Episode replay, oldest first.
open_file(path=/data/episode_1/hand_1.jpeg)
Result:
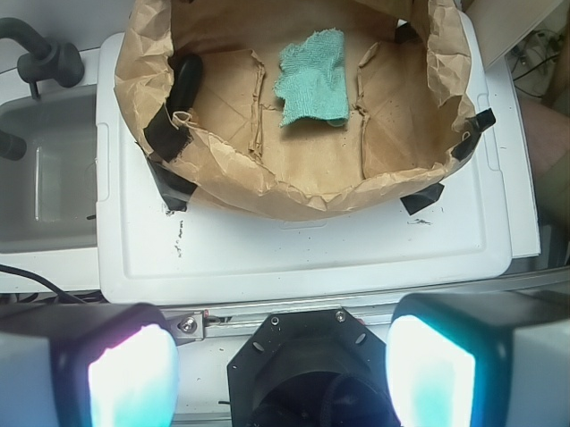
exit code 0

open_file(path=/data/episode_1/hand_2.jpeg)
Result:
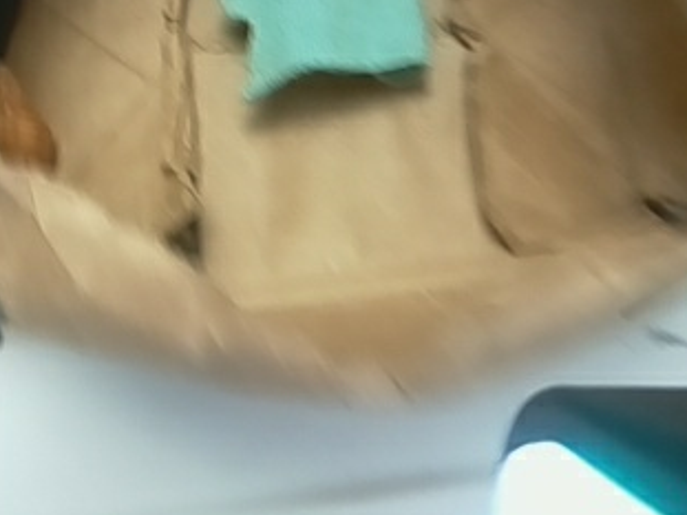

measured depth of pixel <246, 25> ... 27 centimeters
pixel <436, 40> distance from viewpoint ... 28 centimeters
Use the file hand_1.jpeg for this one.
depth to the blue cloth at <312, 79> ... 28 centimeters
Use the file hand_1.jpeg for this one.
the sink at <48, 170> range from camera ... 30 centimeters
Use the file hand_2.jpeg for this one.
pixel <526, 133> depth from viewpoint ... 28 centimeters
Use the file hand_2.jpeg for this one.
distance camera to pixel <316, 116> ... 27 centimeters
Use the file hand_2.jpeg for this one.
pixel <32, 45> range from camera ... 26 centimeters
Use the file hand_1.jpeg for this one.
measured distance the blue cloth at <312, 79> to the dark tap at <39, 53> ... 27 centimeters
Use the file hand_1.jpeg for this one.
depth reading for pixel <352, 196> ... 18 centimeters
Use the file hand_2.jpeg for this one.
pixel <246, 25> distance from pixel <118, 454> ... 16 centimeters
